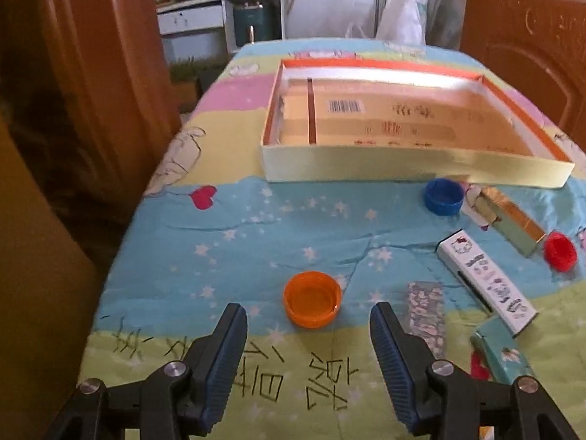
Query: Looking at the picture, is the orange cap at (311, 295) down or up from the blue cap at (445, 195)? Just say which.
Result: down
Query: Would a person carrying the blue cap at (445, 195) over to the orange cap at (311, 295) have to move it toward the right or the left side of the photo?
Result: left
Query: Would the orange cap at (311, 295) be too wide to fit between fingers spread 5.2 centimetres apart?
Result: No.
